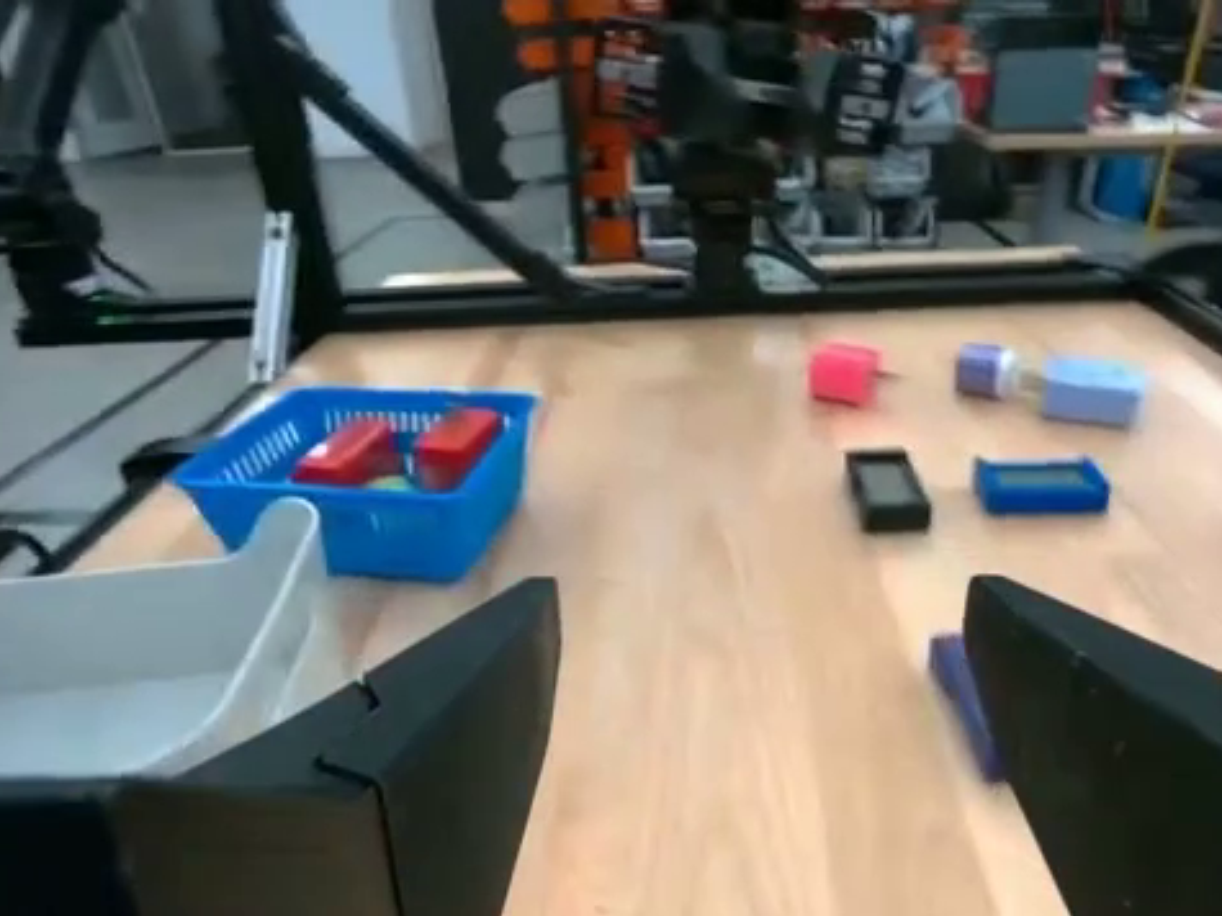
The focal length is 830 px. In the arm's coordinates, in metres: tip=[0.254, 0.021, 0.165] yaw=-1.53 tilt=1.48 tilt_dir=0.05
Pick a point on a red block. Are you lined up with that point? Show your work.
Red block: pixel (353, 459)
Going straight down, the gripper lands: below the picture
Offset right in the picture ≈ -0.184 m
Offset up in the picture ≈ 0.289 m
Picture right, in the arm's axes = (cos(yaw), sin(yaw)) = (cos(-1.53), sin(-1.53)) = (0.041, -0.999)
Picture up, in the arm's axes = (-sin(yaw), cos(yaw)) = (0.999, 0.041)
Move = offset right · picture right + offset up · picture up = -0.184 · (0.041, -0.999) + 0.289 · (0.999, 0.041) = (0.281, 0.196) m
New position = tip + move = (0.254, 0.021) + (0.281, 0.196) = (0.535, 0.217) m
Distance to move = √(0.281² + 0.196²) = 0.343 m
Lined up (within 0.02 m)? 0.343 ≥ 0.02, so no
